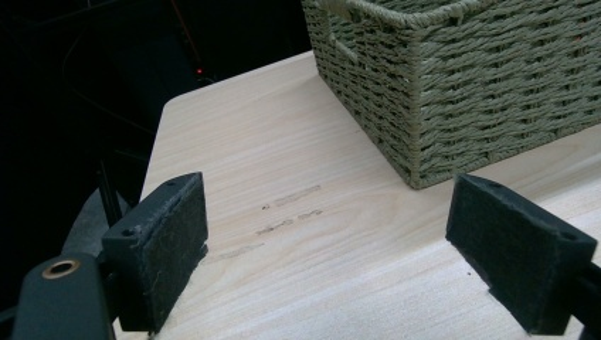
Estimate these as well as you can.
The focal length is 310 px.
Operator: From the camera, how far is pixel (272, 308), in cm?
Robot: 18.7
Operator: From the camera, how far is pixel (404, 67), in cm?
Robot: 18.1
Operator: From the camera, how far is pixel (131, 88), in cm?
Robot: 114.5
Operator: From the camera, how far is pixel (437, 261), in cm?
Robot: 18.4
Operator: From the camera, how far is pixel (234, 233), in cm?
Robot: 24.2
